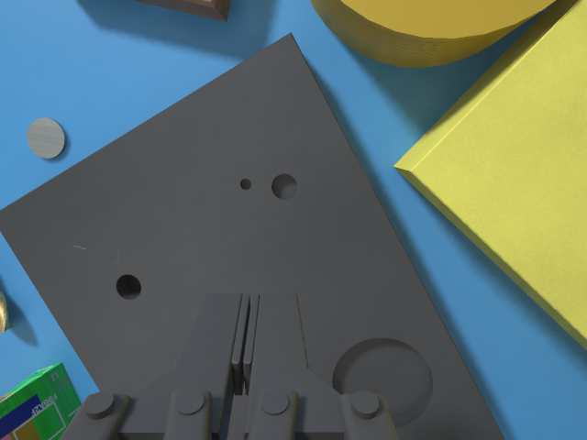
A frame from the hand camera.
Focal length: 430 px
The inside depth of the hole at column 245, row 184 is 4 mm.
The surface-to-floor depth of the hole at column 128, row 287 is 12 mm.
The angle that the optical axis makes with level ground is 79°.
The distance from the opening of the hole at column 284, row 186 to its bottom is 4 mm.
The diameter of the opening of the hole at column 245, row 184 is 5 mm.
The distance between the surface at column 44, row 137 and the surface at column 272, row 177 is 114 mm.
